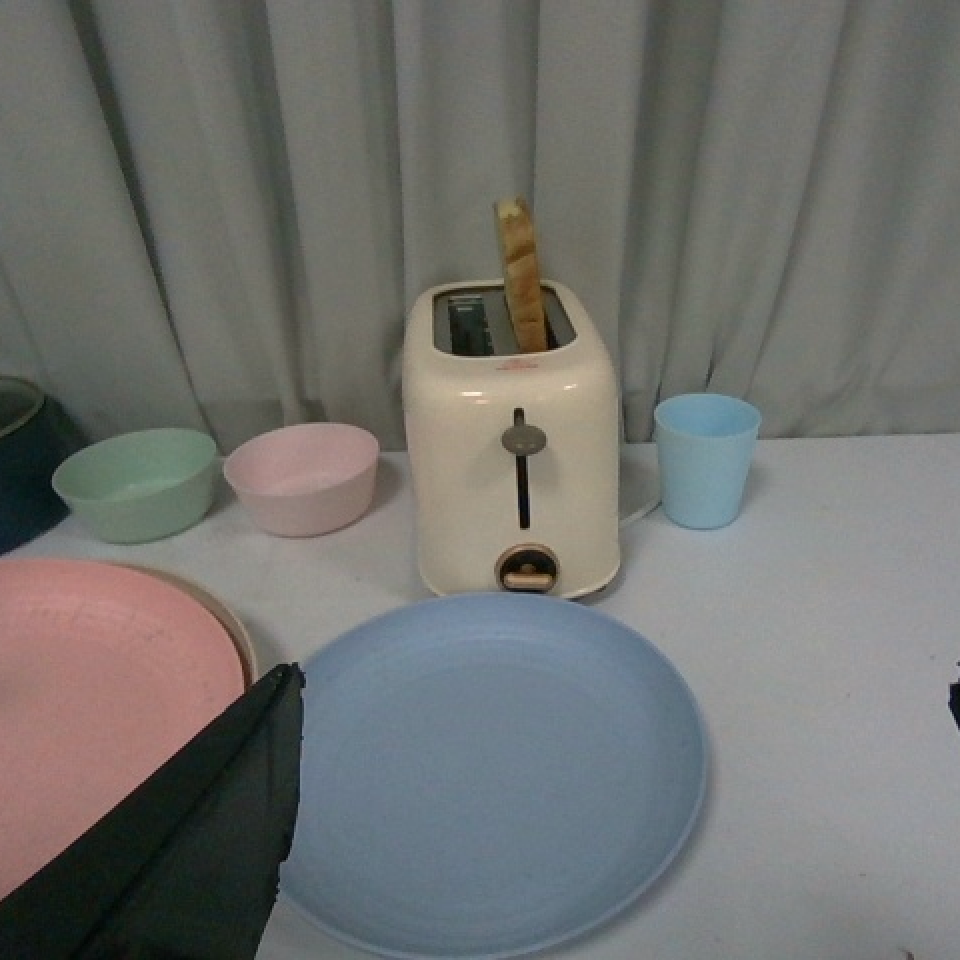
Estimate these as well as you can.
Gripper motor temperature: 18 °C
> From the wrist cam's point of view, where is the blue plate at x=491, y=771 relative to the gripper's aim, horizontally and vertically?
2.9 cm left, then 25.9 cm down
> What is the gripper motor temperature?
18 °C
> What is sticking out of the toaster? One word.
Bread
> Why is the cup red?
It isn't; the cup is light blue.
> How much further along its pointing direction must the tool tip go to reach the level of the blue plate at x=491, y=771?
approx. 20.4 cm
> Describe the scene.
A cream toaster stands on a white surface in front of a grey curtain, with a slice of bread in one slot. Around it are a green bowl, a pink bowl, a light blue cup, and blue and pink plates. Dark gripper parts show at the edges of the view.
